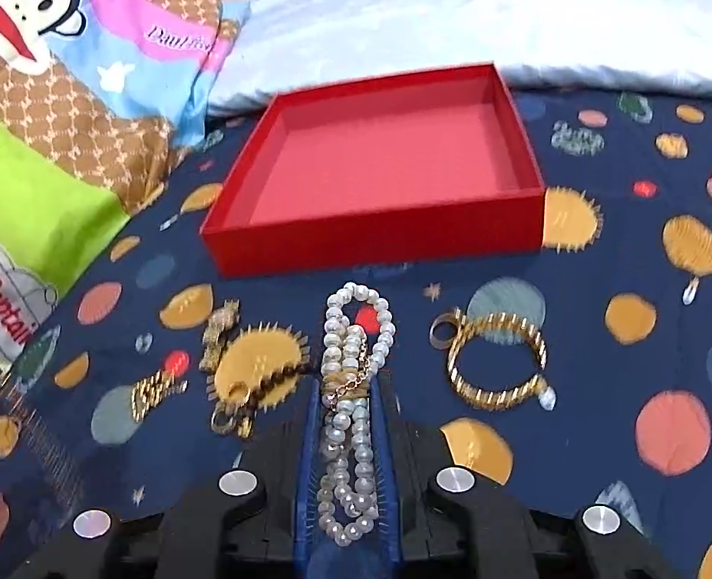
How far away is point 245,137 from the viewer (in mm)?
547

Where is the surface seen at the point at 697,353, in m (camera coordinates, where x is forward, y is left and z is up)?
(0.228, -0.203, -0.040)

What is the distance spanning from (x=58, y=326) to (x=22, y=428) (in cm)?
10.9

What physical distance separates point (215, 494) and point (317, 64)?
1.923 ft

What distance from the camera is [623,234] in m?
0.304

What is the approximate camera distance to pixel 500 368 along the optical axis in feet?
0.855

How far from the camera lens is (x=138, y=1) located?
62.8 cm

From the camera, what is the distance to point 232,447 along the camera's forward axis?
26.2 cm

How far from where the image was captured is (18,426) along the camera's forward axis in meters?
0.299

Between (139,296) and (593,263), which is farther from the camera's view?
(139,296)

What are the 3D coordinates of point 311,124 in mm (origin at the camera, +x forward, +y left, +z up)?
(507, 49, 184)

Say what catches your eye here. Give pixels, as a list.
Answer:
- bead bracelet (265,382)
- pearl strand (353,396)

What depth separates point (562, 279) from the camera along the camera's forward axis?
0.291 m

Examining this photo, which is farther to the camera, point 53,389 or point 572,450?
point 53,389

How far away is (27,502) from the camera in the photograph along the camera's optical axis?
252mm

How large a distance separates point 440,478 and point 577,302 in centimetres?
23.3

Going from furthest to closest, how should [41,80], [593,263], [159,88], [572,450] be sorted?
[159,88] → [41,80] → [593,263] → [572,450]

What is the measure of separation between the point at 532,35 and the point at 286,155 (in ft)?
1.133
